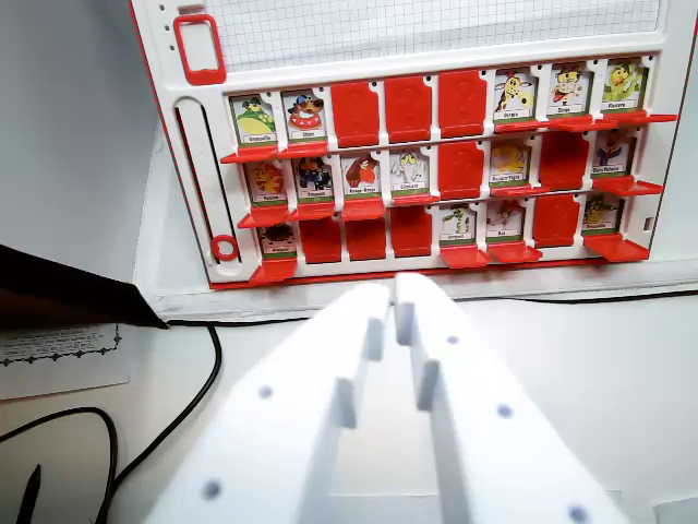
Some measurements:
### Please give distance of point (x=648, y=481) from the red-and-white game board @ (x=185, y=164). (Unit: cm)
34.1

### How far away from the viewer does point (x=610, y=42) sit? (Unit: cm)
21.8

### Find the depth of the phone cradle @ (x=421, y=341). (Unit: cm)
no phone cradle in view

